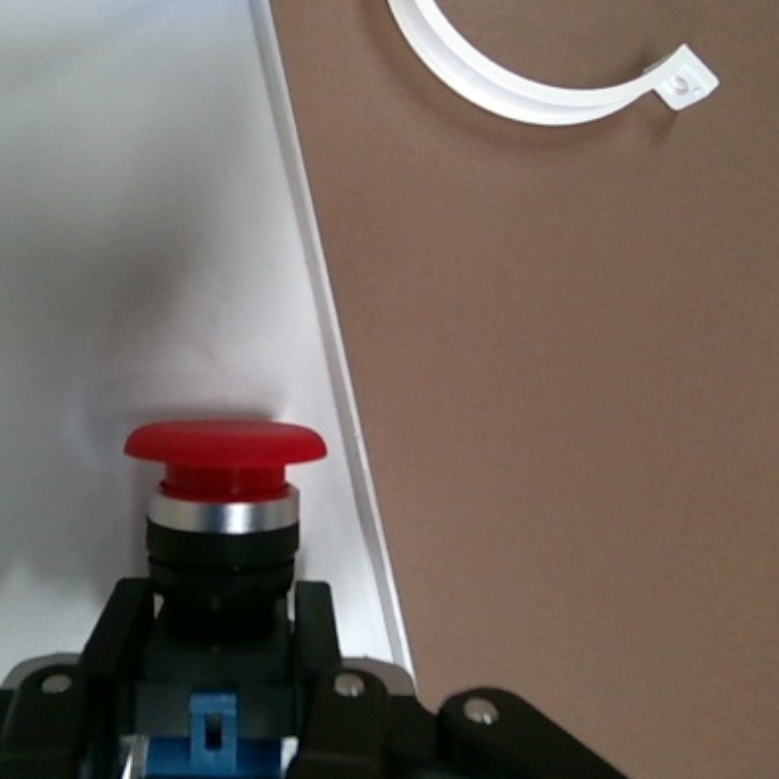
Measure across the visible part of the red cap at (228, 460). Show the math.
Actual size: about 3.2 cm
Edge pixels: (143, 460), (315, 460)
Size in pixels = 315 - 143 = 172 px
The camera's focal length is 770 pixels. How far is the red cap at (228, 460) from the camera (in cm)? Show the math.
Depth = focal length * actual size / size in pixels = 770 * 3.2 / 172 = 14.3 cm
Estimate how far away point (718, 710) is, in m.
0.351
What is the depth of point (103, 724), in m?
0.120
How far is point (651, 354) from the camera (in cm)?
35.4
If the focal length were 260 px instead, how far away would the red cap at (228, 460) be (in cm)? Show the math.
Depth = focal length * actual size / size in pixels = 260 * 3.2 / 172 = 4.8 cm
